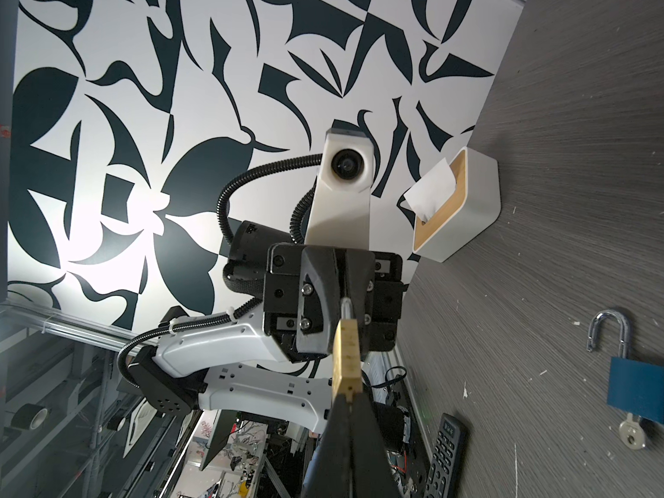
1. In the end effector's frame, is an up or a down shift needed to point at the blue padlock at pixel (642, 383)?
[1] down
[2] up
[1]
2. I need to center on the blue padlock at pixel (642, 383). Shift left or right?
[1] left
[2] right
[2]
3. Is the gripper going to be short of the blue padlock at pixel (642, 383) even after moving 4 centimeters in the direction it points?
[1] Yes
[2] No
[1]
